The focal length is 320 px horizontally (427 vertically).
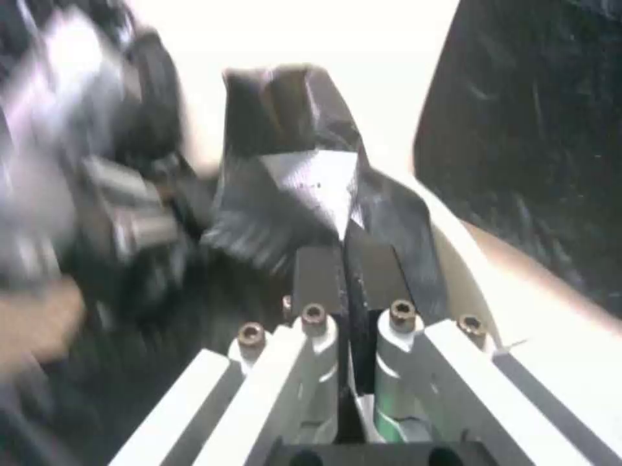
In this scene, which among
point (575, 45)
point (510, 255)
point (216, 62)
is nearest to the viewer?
point (575, 45)

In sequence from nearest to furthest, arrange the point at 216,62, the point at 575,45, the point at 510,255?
the point at 575,45
the point at 510,255
the point at 216,62

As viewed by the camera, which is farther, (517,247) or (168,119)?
(168,119)

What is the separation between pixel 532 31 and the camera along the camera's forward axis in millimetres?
283

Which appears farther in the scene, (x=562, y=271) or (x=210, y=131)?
(x=210, y=131)

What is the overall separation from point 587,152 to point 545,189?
0.142 feet

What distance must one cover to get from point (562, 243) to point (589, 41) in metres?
0.153

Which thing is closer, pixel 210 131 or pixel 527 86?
pixel 527 86

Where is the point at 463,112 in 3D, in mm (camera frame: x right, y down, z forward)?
(166, -99, 343)

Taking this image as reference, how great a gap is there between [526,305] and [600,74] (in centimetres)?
20.2

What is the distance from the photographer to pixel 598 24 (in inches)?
10.14

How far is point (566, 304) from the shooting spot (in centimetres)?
35.4

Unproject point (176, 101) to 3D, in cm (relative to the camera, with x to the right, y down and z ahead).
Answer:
(-25.3, -18.6, 58.9)

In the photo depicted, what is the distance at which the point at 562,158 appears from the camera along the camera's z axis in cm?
30.8

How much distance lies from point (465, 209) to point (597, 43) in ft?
0.535

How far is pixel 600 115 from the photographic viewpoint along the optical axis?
0.279 metres

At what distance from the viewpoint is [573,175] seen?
30.7 cm

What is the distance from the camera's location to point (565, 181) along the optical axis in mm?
314

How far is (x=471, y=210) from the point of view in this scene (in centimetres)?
37.7

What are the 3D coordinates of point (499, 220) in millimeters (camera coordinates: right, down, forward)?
(219, -11, 364)

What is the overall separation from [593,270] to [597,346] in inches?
2.79

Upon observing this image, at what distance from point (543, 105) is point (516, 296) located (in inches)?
6.88

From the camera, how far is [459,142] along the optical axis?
355 millimetres
